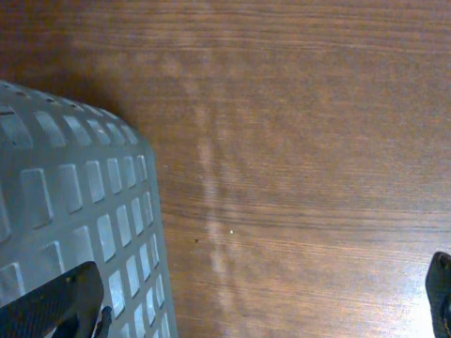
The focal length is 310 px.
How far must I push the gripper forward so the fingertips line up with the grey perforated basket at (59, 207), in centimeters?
5.4
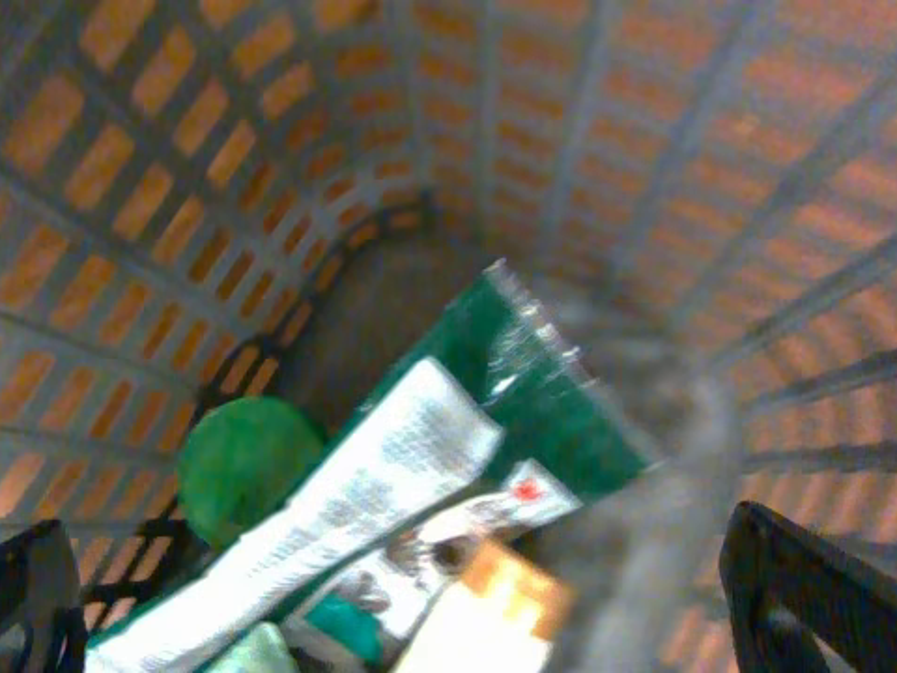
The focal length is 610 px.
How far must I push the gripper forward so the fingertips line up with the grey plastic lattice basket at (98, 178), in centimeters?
11.5
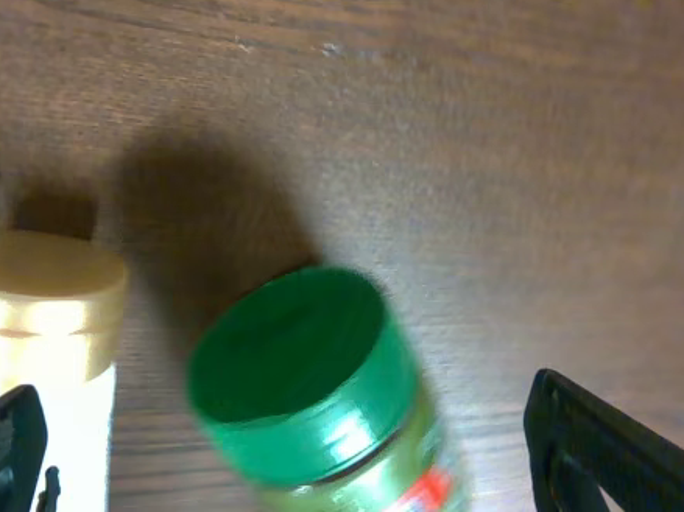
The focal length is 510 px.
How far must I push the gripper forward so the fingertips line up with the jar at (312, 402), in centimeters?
2.2
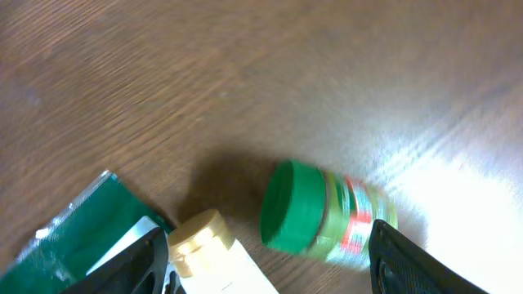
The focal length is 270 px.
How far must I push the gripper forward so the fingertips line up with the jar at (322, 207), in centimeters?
6.9
